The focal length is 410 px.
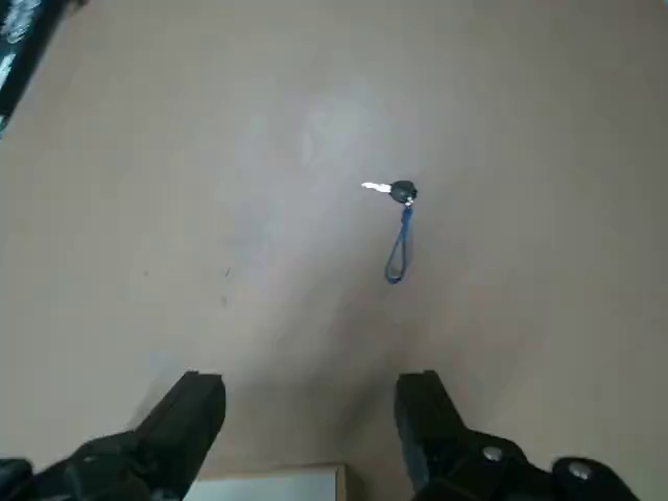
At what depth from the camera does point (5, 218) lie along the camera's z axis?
502 millimetres

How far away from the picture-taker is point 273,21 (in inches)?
18.51

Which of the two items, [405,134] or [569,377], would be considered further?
[569,377]

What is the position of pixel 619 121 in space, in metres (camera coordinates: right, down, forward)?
(0.341, -0.161, 0.483)

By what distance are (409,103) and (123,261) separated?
40.5cm

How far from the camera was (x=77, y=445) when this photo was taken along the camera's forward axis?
0.54 metres

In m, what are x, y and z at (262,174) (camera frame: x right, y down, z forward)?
(-0.091, -0.098, 0.494)

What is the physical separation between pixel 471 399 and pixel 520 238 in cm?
21.8

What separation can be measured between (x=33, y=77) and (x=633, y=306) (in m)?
0.79

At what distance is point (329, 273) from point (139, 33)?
1.195 ft

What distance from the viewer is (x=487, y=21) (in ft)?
1.54

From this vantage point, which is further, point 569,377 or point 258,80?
point 569,377

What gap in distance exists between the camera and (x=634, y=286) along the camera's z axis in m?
0.51

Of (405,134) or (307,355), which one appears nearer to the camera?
(405,134)

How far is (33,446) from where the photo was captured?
1.777 feet

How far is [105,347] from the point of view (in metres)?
0.52

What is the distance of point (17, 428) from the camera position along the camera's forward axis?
1.766 ft

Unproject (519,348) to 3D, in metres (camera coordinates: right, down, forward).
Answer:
(0.235, 0.121, 0.520)

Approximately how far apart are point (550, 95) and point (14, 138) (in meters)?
0.65

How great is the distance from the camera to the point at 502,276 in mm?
508

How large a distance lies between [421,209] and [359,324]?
0.16 m
